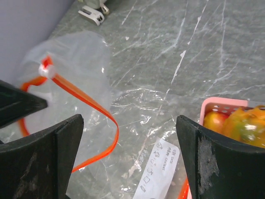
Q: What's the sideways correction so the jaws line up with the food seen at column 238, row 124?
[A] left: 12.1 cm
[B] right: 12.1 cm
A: B
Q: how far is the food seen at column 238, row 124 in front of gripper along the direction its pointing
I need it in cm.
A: 1.3 cm
